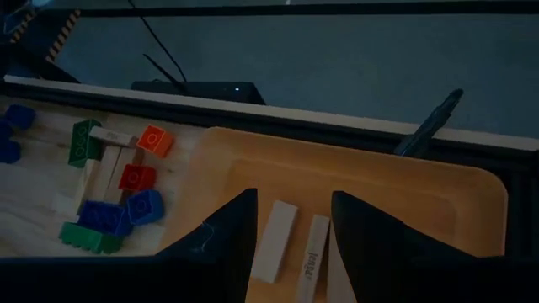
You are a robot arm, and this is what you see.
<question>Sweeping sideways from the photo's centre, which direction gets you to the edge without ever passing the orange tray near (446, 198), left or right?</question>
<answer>Left.</answer>
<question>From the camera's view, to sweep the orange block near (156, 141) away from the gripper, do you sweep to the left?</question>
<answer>Yes.</answer>
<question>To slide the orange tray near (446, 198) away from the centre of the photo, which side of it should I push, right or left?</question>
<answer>Left.</answer>
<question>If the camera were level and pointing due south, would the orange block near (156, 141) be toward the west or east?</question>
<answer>East.</answer>
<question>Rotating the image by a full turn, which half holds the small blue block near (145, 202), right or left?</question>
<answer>Left.</answer>
